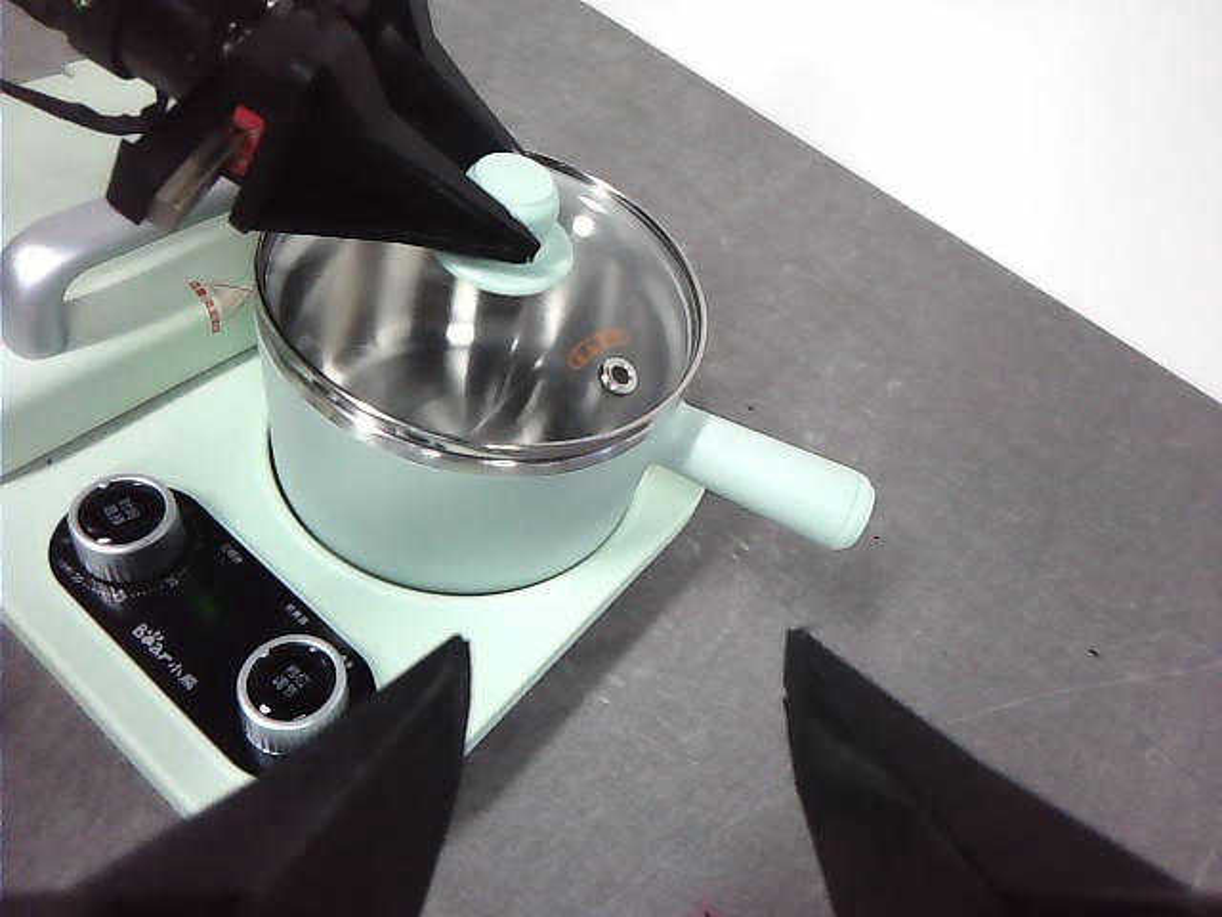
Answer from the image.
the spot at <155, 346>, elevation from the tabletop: 84mm.
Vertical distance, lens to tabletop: 353mm.
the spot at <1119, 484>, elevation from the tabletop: 0mm.
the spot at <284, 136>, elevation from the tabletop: 203mm.
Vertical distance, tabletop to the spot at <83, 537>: 75mm.
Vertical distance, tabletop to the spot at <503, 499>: 122mm.
